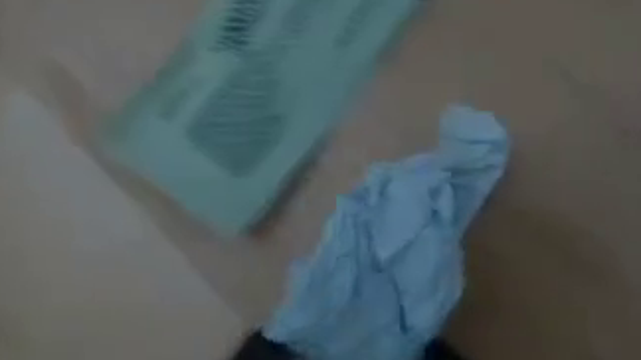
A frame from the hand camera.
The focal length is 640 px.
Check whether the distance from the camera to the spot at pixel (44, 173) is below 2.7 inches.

No

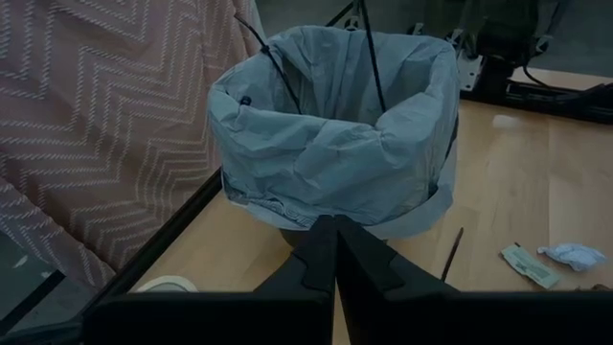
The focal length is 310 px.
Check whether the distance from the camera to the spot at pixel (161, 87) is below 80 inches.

Yes

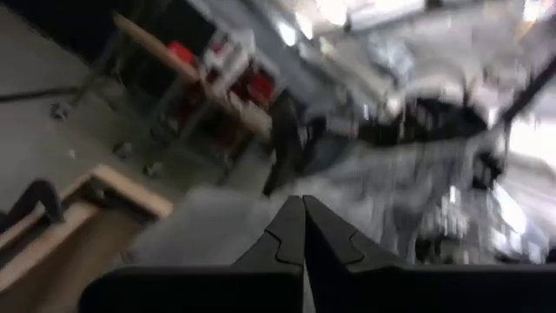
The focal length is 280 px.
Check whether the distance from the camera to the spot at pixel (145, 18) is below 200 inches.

Yes

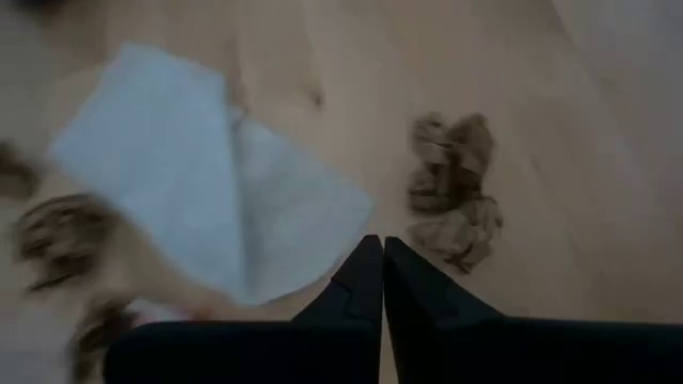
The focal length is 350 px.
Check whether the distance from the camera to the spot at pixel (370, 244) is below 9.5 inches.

Yes

